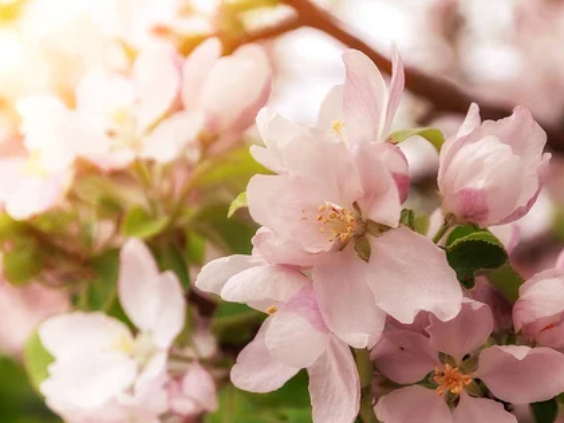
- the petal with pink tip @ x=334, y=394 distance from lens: 25 cm
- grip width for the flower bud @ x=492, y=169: 2 cm
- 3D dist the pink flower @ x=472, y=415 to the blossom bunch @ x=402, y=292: 3 cm
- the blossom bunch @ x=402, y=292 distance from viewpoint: 24 cm
